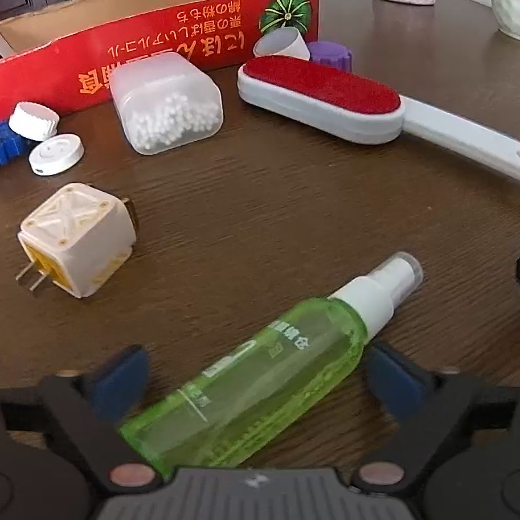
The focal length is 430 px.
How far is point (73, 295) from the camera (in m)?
0.19
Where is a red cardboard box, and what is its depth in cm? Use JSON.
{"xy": [56, 55], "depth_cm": 28.8}
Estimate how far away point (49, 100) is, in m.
0.31
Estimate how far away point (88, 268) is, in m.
0.18
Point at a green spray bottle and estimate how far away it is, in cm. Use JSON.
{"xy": [227, 413], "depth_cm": 12.2}
